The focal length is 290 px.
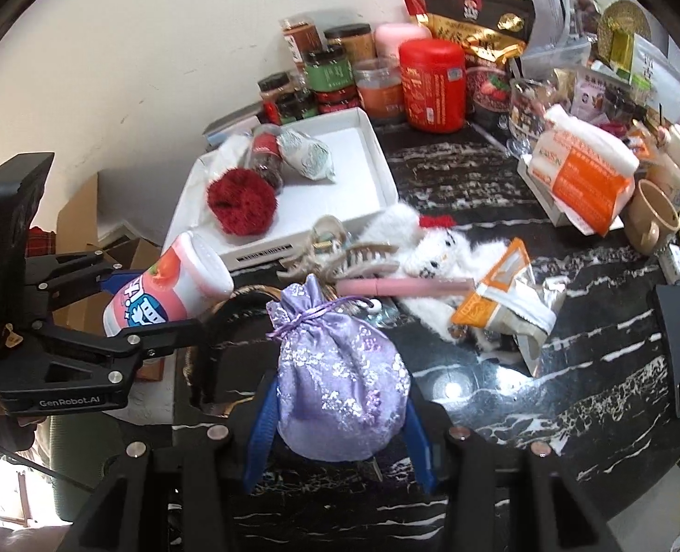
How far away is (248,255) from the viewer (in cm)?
32.1

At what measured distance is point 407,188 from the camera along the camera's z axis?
0.356 metres

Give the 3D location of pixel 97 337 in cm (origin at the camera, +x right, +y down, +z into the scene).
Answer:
(-12.1, 2.7, 10.2)

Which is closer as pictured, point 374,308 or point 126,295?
point 126,295

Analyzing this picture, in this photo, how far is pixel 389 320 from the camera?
267 millimetres

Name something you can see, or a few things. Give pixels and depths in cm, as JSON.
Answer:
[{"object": "purple pouch", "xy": [340, 381], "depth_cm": 9.8}]

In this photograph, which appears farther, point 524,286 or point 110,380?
point 524,286

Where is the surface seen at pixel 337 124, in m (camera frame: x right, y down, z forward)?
(-0.003, -0.268, 0.452)

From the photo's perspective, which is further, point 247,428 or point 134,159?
point 134,159

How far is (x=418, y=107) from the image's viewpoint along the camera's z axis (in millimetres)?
383

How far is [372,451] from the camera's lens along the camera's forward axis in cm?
9.4

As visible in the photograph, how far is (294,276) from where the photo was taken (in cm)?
29.1

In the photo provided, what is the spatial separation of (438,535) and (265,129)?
566 millimetres

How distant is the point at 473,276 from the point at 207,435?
0.251 metres

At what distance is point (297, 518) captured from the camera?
0.184 metres

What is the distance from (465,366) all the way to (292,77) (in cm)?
54.7

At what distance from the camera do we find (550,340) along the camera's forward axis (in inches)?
8.60

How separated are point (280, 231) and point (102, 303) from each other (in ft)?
1.493
